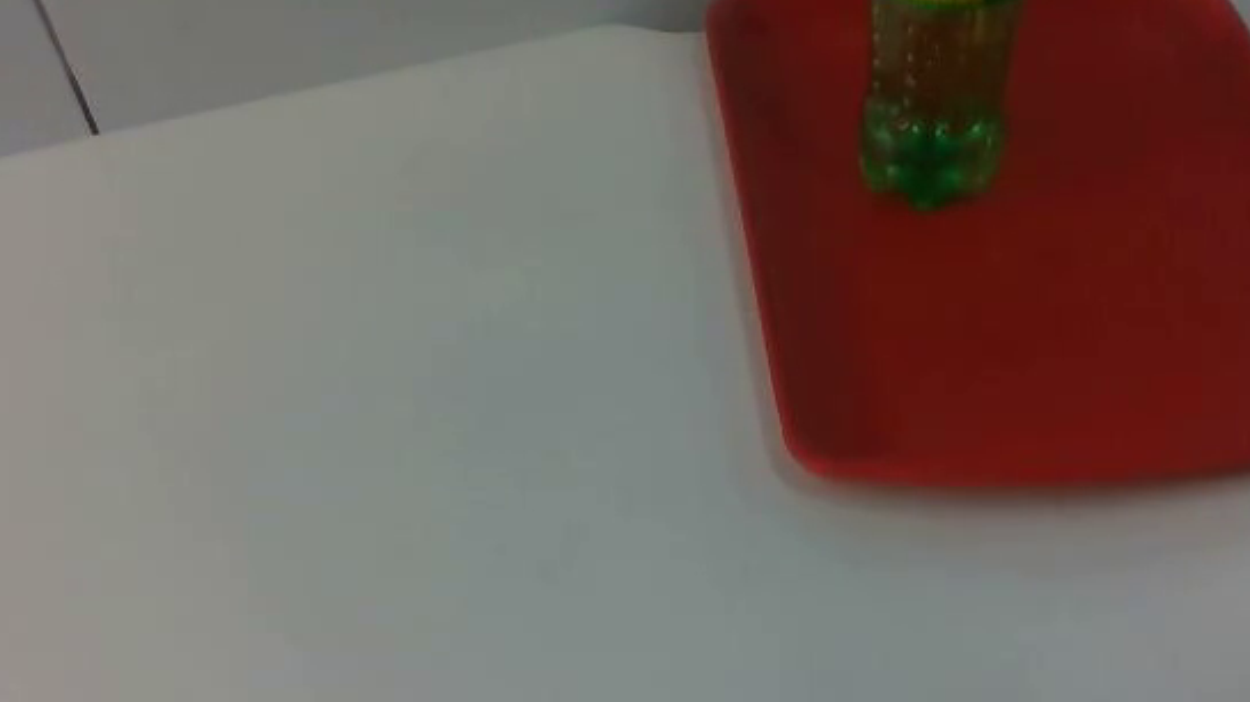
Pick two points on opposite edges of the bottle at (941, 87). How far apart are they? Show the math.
Actual size ≈ 5.5 cm
Edges: (869, 83), (1002, 92)
Size in pixels = √((1002 − 869)² + (92 − 83)²) = 133 px
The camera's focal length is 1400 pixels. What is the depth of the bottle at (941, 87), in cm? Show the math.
Distance = focal length × actual size ÷ size in pixels = 1400 × 5.5 ÷ 133 = 57.9 cm
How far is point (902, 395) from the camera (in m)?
0.551
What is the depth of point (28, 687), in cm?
49.1
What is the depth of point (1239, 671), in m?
0.464
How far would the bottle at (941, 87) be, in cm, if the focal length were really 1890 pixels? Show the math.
Distance = focal length × actual size ÷ size in pixels = 1890 × 5.5 ÷ 133 = 78.2 cm
